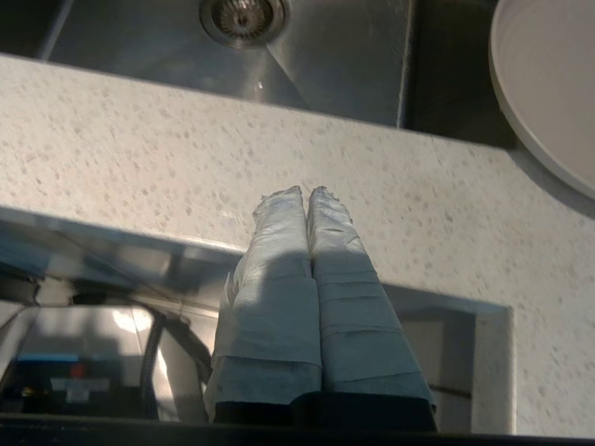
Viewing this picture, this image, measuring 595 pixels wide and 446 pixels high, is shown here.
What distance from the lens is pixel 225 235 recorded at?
224 mm

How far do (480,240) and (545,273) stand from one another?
1.50 inches

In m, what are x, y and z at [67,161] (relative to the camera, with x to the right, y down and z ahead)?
(-0.138, -0.037, 0.228)

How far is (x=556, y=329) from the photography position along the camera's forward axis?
220 mm

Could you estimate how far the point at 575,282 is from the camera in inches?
9.07

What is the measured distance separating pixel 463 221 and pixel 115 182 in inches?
8.09

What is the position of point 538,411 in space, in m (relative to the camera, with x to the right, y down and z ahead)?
(0.118, 0.093, 0.205)

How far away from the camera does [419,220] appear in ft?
0.79

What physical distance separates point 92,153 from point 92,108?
32 mm

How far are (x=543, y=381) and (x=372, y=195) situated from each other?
130 millimetres

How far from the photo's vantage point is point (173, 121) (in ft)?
0.80

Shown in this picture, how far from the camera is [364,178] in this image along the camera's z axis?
0.25 metres

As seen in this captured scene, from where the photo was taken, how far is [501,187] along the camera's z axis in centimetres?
25.3

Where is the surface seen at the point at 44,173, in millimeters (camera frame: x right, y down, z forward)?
(-150, -29, 224)

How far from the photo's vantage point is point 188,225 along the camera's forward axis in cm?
22.3

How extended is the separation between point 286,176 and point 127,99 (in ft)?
0.37

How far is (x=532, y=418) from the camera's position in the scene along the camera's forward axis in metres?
0.20

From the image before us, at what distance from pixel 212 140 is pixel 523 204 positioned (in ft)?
0.63
